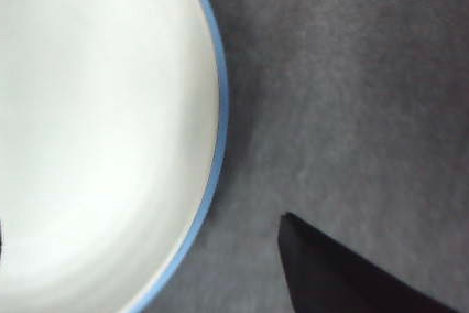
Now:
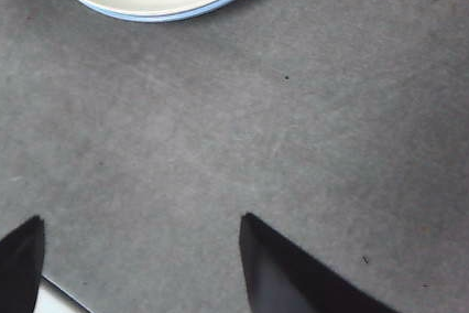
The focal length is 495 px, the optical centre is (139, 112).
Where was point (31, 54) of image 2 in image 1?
out of view
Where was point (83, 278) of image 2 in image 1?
out of view
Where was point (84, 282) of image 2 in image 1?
out of view
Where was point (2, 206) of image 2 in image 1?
out of view
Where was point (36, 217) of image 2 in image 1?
on the gripper
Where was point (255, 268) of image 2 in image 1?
on the gripper
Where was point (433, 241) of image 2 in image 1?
out of view
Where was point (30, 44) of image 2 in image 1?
out of view
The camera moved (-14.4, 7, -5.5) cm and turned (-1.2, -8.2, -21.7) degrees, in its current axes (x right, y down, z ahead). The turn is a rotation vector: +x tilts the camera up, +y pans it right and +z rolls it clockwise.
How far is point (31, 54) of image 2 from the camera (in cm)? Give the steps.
Match in image 1: out of view, so can't triangulate
Depth by eye ~ 36.1 cm
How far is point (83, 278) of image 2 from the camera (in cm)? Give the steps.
Match in image 1: out of view, so can't triangulate
Depth by eye ~ 30.9 cm
